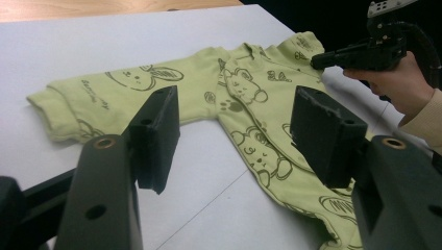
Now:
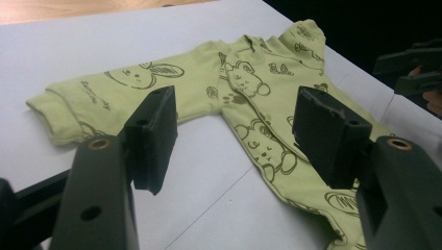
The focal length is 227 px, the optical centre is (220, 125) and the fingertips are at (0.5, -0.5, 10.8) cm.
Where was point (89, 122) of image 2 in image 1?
[88, 120]
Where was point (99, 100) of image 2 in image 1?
[98, 99]
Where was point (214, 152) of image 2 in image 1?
[210, 156]
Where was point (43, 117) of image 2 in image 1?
[42, 113]
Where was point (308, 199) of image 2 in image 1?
[303, 203]
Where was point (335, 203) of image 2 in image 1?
[329, 207]
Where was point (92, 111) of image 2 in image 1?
[91, 110]
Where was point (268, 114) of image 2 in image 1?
[264, 121]
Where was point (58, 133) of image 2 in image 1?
[56, 130]
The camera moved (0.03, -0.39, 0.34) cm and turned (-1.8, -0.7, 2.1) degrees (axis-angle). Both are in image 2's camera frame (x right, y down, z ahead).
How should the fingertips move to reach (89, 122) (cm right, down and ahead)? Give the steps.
In image 1: (88, 120)
Lens distortion: small
Without the rotation = (88, 120) rotated by (1.8, 0.7, -2.1) degrees = (91, 118)
Disparity in y = 118 - 122 = -4 px, too small to triangulate
Depth by eye: about 20.0 cm
Right of the camera: about -11.7 cm
Down from the camera: about -0.3 cm
From the fingertips = (right, down, depth) - fingertips = (-11.7, -0.3, 20.0) - (0.5, -0.5, 10.8) = (-12.2, 0.2, 9.2) cm
Would the fingertips close on that exact spot? no
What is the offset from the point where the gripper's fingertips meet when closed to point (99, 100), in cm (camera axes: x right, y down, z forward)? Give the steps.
In image 1: (98, 99)
Lens distortion: small
Without the rotation = (98, 99) rotated by (1.8, 0.7, -2.1) degrees = (100, 96)
Disparity in y = 96 - 100 = -4 px, too small to triangulate
Depth by eye: about 22.1 cm
Right of the camera = (x - centre x) * depth / focal length = (99 - 220) * 22.1 / 227 = -11.8 cm
Down from the camera = (y - centre y) * depth / focal length = (100 - 125) * 22.1 / 227 = -2.4 cm
From the fingertips = (right, down, depth) - fingertips = (-11.8, -2.4, 22.1) - (0.5, -0.5, 10.8) = (-12.3, -1.9, 11.3) cm
Would the fingertips close on that exact spot? no
